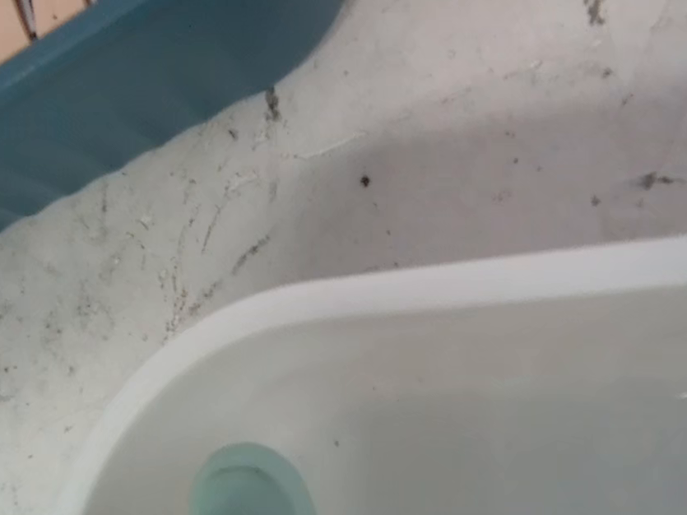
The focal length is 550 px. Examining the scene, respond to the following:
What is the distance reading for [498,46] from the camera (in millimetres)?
154

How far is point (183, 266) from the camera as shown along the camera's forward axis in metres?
0.158

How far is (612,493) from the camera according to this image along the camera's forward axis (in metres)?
0.127

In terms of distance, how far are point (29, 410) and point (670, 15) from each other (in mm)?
199

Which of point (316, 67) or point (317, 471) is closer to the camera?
point (317, 471)

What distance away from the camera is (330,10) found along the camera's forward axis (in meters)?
0.152

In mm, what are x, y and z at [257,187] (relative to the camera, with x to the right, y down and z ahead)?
(-26, -19, 159)

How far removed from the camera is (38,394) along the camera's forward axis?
15.8cm

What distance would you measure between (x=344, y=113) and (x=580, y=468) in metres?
0.100

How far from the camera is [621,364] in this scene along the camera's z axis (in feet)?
0.434

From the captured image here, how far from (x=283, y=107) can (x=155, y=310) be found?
67 mm

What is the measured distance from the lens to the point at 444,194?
0.148 m

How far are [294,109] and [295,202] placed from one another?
2.6 cm

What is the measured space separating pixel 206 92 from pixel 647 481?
130 millimetres

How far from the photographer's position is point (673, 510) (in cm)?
12.5

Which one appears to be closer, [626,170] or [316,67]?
[626,170]

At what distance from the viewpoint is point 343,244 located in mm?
150

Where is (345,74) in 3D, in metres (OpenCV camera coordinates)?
(-0.001, -0.048, 0.161)

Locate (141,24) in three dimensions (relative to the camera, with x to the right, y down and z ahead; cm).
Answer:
(-4.0, -4.2, 10.4)

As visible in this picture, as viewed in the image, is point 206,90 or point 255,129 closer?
point 206,90

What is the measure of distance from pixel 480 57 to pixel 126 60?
3.56 inches
